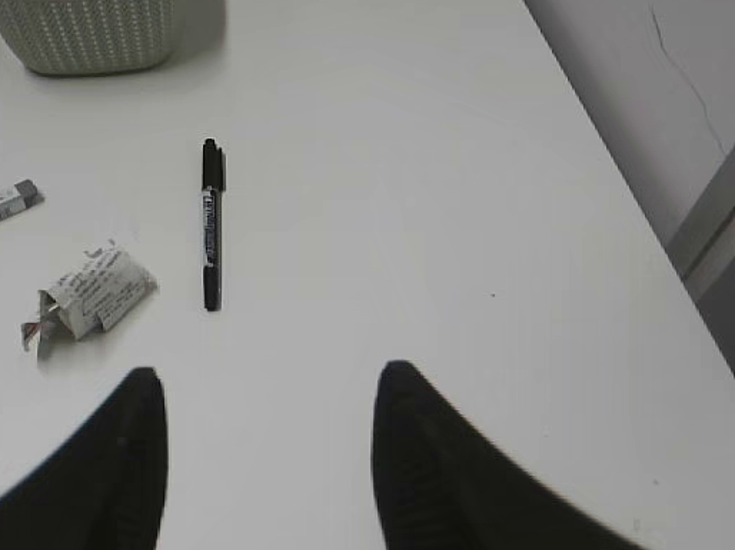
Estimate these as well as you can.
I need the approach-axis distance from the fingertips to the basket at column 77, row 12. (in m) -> about 0.42 metres
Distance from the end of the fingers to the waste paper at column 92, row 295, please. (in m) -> about 0.27 metres
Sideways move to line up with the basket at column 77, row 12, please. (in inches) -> left 5 inches
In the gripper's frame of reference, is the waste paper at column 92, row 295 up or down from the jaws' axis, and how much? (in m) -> down 0.09 metres
